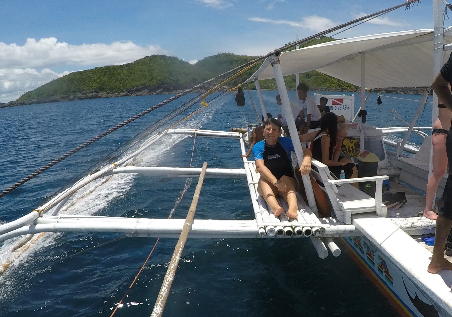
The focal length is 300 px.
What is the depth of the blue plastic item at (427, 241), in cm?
362.5
